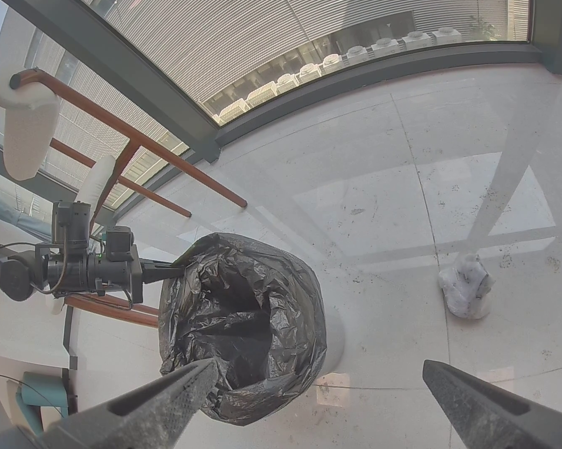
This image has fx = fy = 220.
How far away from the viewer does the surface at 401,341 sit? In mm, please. It's 325 millimeters away.
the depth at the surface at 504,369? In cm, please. I'd estimate 19.0 centimeters.
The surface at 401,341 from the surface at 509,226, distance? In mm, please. That's roughly 327 millimeters.
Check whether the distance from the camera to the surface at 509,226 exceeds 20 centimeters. Yes
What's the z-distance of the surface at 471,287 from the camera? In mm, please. The camera is 247 millimeters from the surface at 471,287.
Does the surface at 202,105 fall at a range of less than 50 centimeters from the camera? No
